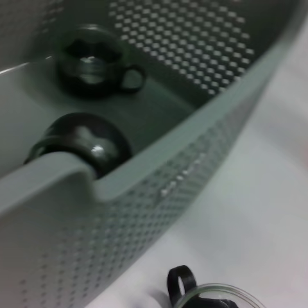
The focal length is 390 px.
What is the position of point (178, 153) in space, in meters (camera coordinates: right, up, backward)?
(0.011, 0.000, -0.180)

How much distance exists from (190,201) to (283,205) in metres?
0.105

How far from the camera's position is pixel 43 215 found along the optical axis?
0.135 metres

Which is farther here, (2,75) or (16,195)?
(2,75)

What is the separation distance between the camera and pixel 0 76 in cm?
40.9

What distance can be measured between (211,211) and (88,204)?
0.219 metres

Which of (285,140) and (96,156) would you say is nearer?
(96,156)

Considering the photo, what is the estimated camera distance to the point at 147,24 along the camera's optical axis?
0.428 meters

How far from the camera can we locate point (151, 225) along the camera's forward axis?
0.258 m

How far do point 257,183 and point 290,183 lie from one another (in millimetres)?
38

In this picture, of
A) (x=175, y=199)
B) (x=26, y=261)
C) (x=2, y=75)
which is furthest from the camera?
(x=2, y=75)

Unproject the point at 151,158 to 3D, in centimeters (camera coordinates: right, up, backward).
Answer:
(-0.1, -0.2, -17.3)

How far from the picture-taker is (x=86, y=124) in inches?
11.66

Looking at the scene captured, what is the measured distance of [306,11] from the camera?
0.254 metres

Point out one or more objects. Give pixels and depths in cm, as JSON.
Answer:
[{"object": "small dark cup", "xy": [93, 62], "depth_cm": 44.2}]

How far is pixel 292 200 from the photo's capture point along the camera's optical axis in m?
0.390

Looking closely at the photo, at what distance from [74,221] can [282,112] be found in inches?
15.10

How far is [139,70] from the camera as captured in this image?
16.87 inches
